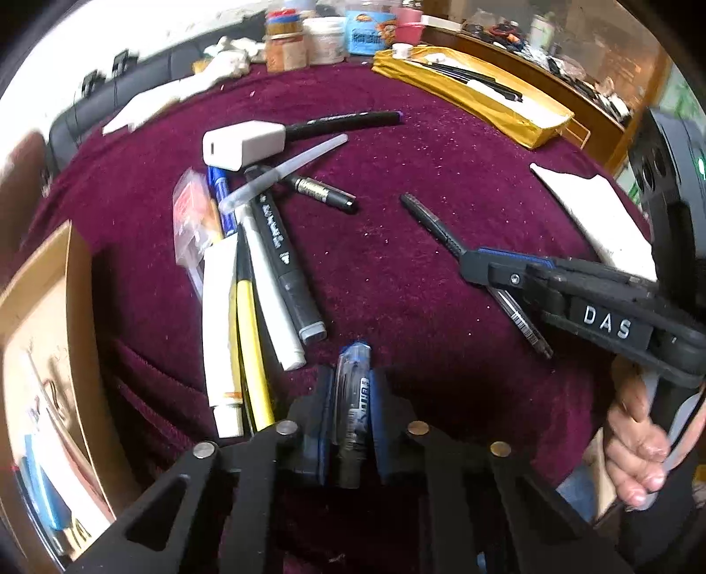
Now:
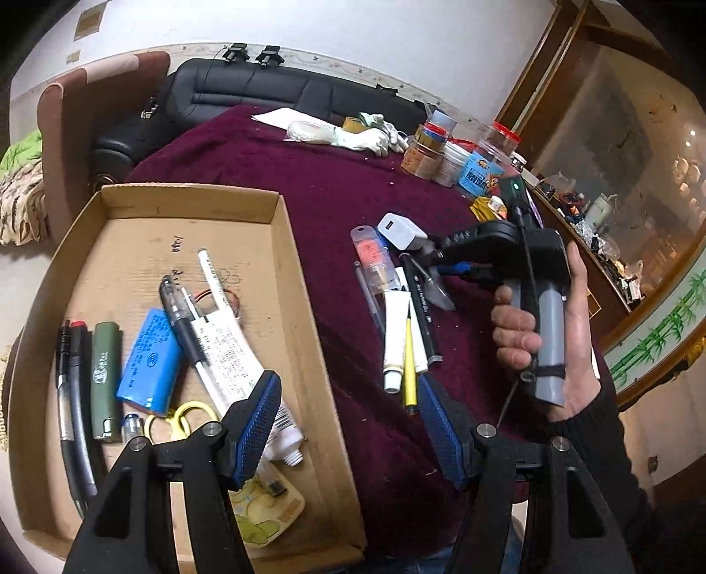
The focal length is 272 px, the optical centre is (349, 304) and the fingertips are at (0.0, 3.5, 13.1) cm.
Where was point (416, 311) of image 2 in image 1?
[266, 253]
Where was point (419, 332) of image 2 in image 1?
[275, 291]
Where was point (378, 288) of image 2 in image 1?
[198, 254]
